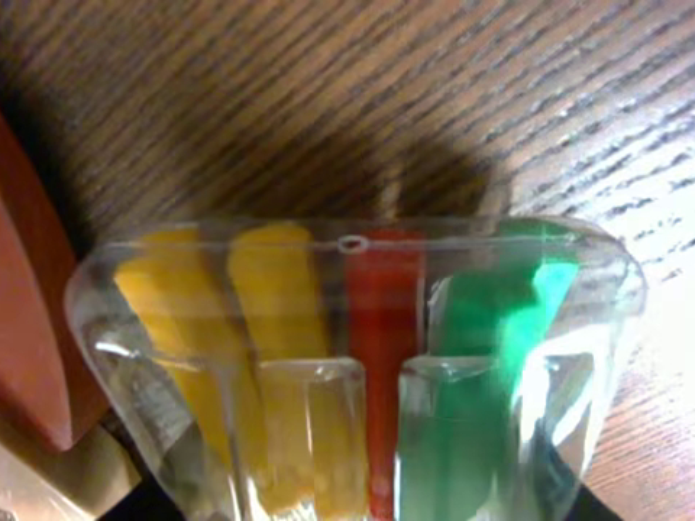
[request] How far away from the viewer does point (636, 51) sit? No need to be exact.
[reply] 7 cm
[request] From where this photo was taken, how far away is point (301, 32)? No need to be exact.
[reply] 6 cm
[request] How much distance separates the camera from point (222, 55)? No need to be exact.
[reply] 7 cm
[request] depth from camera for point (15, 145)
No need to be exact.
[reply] 7 cm
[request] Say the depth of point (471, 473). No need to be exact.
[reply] 6 cm
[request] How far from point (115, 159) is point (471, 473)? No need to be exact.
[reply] 7 cm
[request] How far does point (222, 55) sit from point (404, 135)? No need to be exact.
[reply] 3 cm
